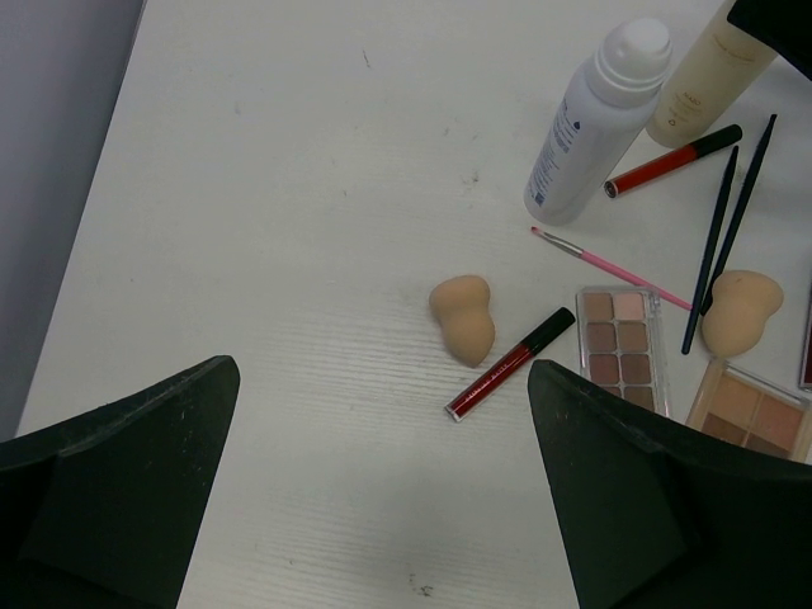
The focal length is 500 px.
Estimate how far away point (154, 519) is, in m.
0.102
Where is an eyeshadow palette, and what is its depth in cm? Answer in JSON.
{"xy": [617, 350], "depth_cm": 32.3}
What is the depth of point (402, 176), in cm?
36.3
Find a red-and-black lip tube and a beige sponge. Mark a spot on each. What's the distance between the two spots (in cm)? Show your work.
Red-and-black lip tube: pixel (511, 363), depth ≈ 31.7 cm
Beige sponge: pixel (461, 319), depth ≈ 30.8 cm
Difference in the image plane ≈ 4.4 cm
Depth difference = 31.7 − 30.8 = 0.9 cm
Distance = √(difference in the image plane² + depth difference²) = √(4.4² + 0.9²) = 4.5 cm
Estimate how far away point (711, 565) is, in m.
0.064
